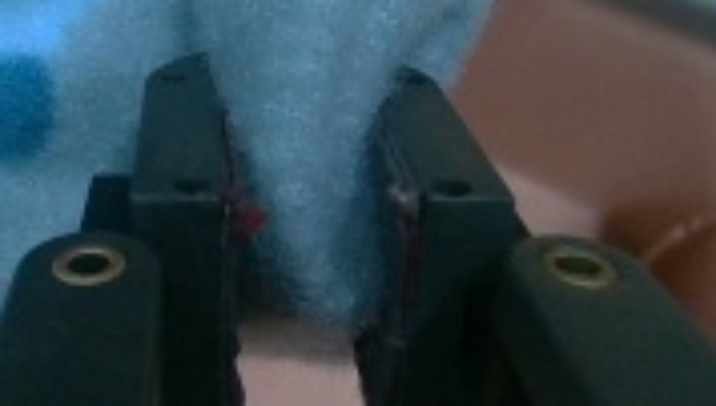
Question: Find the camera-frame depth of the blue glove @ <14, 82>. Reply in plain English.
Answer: I'd say 10.2 centimeters.

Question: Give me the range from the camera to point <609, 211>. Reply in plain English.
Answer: Approximately 21.4 centimeters.

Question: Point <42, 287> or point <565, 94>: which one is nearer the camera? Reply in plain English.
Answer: Point <42, 287> is closest.

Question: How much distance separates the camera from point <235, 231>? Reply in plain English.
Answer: I'd say 8.3 centimeters.

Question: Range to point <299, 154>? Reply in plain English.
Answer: 8.6 centimeters.

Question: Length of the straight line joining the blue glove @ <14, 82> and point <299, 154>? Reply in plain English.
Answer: Straight line: 4.1 centimeters.

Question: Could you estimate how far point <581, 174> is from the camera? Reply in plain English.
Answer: I'd estimate 20.9 centimeters.

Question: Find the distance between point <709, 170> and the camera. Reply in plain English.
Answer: 17.0 centimeters, roughly.

